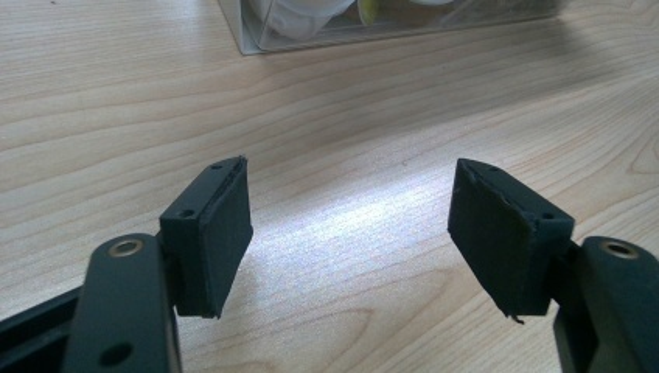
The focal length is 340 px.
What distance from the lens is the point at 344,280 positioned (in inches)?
5.14

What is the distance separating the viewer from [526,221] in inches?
2.83

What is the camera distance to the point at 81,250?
0.119m

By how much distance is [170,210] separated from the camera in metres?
0.074

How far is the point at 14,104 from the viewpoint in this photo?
5.62 inches

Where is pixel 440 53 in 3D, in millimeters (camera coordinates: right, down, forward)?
(72, -86, 217)

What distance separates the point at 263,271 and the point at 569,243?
0.096 metres

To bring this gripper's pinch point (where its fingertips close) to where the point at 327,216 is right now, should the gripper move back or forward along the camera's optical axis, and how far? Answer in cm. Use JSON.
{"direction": "forward", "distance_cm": 3.5}

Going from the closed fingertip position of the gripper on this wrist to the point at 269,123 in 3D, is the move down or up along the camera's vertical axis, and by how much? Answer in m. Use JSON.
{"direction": "up", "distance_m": 0.026}

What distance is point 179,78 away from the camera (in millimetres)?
167

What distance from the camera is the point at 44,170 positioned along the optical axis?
0.131 meters

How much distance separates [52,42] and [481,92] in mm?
231

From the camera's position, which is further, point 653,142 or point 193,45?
point 653,142

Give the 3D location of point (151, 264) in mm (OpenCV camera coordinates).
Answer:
(-35, 15, 65)

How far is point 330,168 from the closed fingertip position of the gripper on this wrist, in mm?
48

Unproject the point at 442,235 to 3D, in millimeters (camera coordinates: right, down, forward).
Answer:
(50, 21, 148)

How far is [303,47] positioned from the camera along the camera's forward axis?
0.631 ft

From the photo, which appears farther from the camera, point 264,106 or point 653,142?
point 653,142

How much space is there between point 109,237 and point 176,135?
0.166ft

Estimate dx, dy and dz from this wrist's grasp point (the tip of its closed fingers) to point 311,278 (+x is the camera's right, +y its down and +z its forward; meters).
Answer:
(-0.012, 0.040, 0.021)

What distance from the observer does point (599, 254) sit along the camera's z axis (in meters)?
0.064

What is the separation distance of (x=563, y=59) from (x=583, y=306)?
244 millimetres

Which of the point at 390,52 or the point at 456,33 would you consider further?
the point at 456,33

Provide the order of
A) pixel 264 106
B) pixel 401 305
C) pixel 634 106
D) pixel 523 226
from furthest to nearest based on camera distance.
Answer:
pixel 634 106 > pixel 264 106 > pixel 401 305 > pixel 523 226

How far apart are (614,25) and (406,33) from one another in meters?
0.206

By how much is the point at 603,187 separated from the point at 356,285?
0.153 meters

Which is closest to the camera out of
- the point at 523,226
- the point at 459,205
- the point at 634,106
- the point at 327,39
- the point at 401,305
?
the point at 523,226
